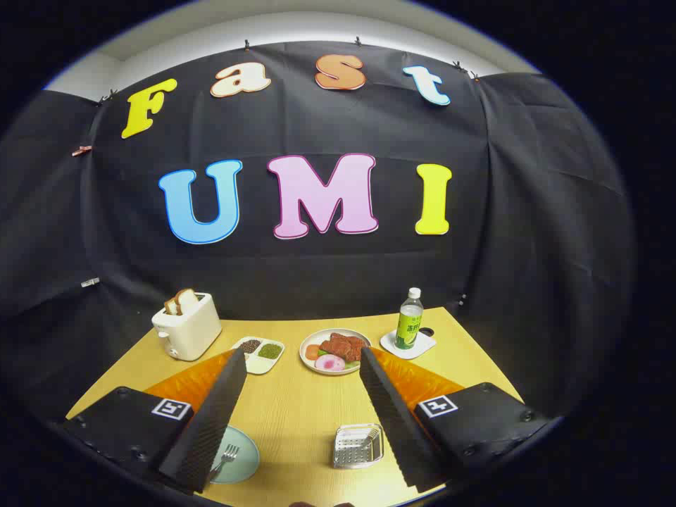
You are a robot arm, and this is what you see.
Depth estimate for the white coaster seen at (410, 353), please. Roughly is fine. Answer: 22 in
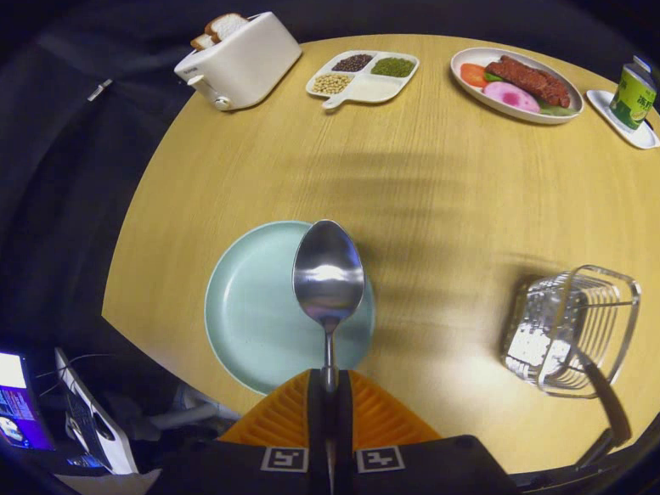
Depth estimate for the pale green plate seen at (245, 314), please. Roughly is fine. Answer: 12 in
